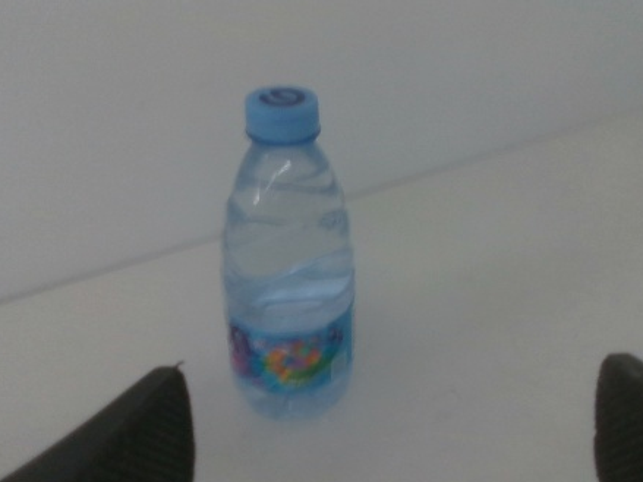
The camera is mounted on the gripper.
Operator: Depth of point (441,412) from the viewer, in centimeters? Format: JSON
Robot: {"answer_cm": 37}
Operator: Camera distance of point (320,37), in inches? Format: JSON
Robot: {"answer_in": 19}
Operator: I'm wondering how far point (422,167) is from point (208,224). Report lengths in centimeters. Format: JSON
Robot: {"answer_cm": 20}
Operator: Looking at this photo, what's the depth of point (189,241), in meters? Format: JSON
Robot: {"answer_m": 0.51}
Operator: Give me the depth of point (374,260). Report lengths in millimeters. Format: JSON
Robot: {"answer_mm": 493}
